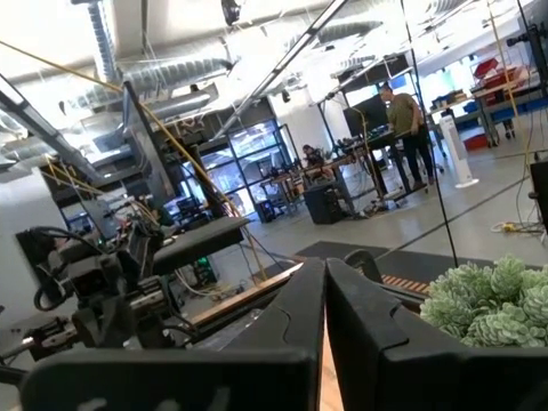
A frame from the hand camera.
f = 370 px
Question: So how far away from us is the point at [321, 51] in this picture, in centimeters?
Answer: I'd say 550.3 centimeters.

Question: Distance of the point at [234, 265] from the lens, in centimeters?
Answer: It's roughly 469.0 centimeters from the lens.

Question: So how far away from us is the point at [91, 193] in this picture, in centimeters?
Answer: Roughly 486.2 centimeters from the viewpoint.

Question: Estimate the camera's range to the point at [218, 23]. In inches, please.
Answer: The camera is 170.4 inches from the point at [218, 23].

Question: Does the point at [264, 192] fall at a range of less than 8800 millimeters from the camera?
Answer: yes

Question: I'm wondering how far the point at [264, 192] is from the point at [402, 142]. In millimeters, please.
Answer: Around 2249 millimeters.

